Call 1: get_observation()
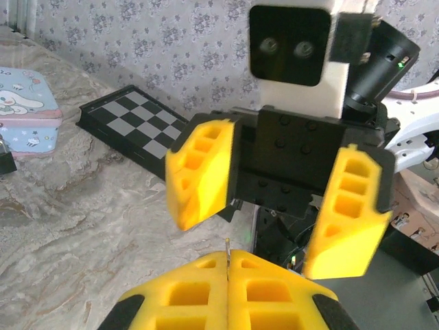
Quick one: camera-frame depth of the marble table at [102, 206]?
Roughly 0.419 m
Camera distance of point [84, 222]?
Roughly 0.386 m
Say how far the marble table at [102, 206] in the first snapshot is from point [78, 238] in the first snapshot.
Roughly 0.065 m
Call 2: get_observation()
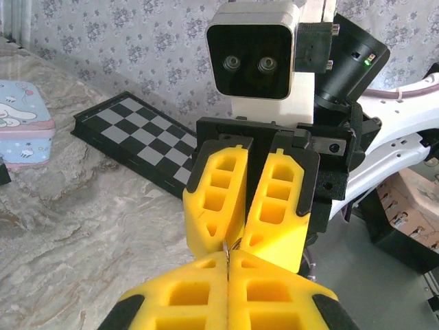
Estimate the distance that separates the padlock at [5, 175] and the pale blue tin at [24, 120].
Roughly 0.083 m
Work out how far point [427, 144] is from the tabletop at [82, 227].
Roughly 0.524 m
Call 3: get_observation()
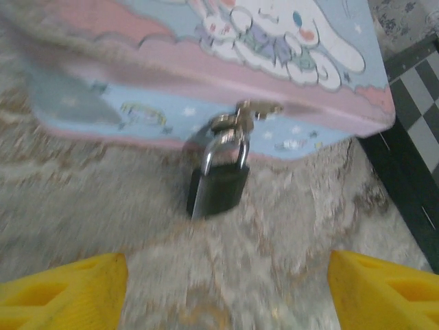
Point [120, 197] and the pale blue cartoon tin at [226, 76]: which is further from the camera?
Point [120, 197]
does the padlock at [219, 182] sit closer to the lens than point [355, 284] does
No
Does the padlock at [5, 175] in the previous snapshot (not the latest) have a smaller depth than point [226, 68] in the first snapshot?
Yes
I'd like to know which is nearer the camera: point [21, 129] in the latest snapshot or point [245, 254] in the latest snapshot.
Point [21, 129] in the latest snapshot
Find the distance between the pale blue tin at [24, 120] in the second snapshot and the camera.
Roughly 0.395 m
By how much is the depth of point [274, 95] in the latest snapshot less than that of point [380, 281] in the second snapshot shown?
0.527 m
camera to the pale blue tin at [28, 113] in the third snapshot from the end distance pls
Roughly 0.379 m
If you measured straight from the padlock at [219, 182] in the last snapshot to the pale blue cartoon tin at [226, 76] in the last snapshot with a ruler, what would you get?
Roughly 0.058 m
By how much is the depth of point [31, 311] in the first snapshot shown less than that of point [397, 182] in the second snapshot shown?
0.440 m
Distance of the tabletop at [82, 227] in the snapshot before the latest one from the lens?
Roughly 0.395 m
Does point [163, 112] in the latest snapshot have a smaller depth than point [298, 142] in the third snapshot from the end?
Yes
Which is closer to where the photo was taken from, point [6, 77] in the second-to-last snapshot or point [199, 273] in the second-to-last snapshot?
Point [199, 273] in the second-to-last snapshot
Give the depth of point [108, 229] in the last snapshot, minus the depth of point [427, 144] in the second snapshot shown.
-0.264 m
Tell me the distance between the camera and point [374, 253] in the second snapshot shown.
Roughly 0.705 m
